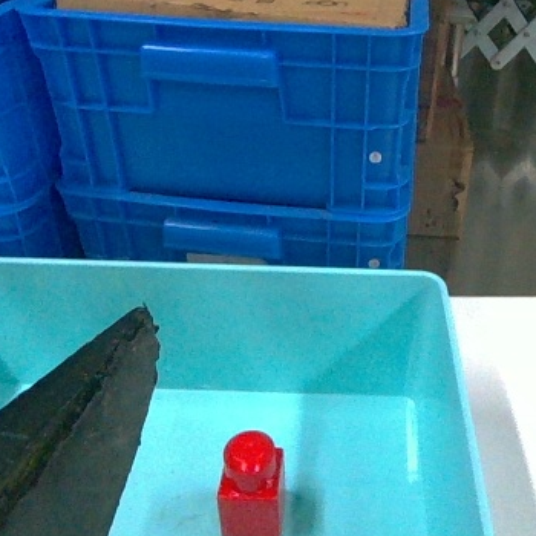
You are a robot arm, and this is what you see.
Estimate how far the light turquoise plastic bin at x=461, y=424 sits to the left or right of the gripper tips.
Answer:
About 37 millimetres to the right.
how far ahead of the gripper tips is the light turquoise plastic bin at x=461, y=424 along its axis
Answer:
Something like 112 millimetres.
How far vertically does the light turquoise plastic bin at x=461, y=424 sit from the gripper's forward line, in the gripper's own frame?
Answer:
Offset is 159 millimetres down.
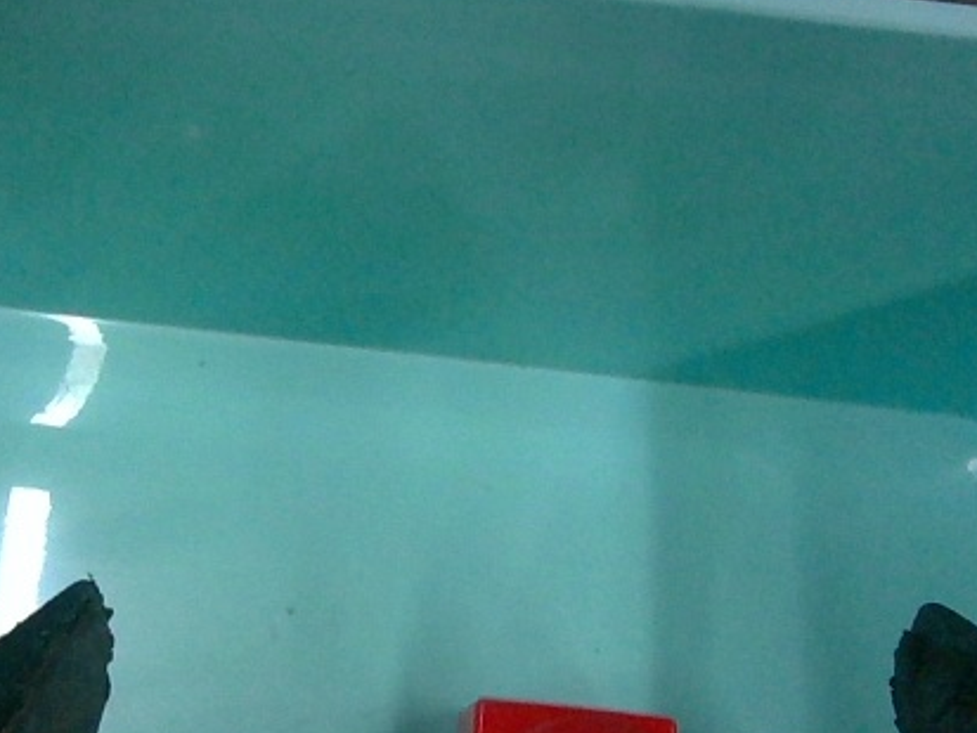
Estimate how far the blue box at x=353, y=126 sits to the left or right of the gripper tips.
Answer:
About 20 millimetres to the left.
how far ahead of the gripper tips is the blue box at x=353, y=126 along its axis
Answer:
Something like 66 millimetres.
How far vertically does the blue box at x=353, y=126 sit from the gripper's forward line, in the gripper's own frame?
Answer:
Offset is 36 millimetres up.
